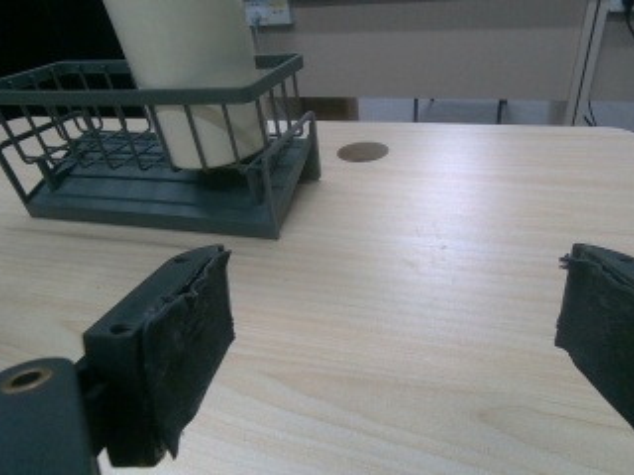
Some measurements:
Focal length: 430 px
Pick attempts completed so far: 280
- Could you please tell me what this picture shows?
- It shows a light wooden table with a dark dish rack holding a pale cylindrical container, seen between the two dark jaws of a gripper.
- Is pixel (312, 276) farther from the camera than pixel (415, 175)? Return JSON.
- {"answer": false}
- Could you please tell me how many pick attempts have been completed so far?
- 280 pick attempts
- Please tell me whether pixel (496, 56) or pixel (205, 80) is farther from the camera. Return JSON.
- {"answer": "pixel (496, 56)"}
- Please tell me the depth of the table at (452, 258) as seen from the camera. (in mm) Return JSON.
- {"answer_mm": 263}
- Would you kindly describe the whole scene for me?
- A light wood-grain table fills most of the view, with a dark wire-sided rack on the left holding a pale, cup-like container. Two dark gripper jaws with worn-looking pads reach in from the left and right edges. Behind the table there is a pale panel, and a round, darker disc or hole can be seen in the tabletop near the rack.
